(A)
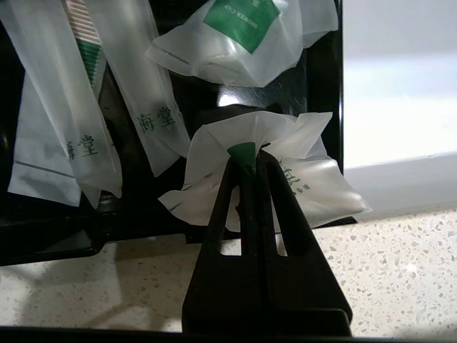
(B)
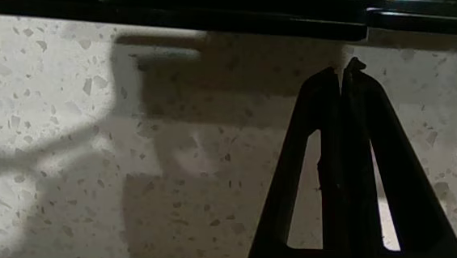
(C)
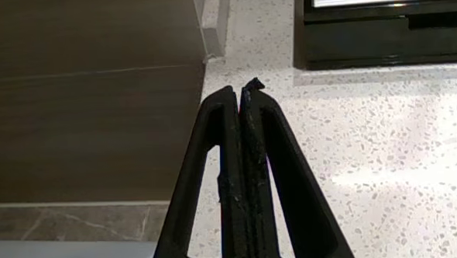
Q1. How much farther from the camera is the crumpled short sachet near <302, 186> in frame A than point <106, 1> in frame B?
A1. 0.9 inches

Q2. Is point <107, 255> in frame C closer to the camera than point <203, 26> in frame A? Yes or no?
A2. no

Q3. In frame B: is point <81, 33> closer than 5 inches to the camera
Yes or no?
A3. no

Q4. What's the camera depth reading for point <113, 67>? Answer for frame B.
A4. 7.2 inches

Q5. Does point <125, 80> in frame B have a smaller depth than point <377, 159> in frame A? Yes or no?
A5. yes

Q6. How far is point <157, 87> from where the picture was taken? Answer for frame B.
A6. 7.2 inches

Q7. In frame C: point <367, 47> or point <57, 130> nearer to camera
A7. point <367, 47>

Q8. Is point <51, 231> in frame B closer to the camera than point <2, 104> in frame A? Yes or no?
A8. no

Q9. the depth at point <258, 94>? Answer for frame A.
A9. 7.3 inches

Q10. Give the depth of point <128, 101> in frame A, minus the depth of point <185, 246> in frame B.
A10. -1.7 inches

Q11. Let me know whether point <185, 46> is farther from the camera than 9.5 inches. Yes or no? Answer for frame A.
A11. no

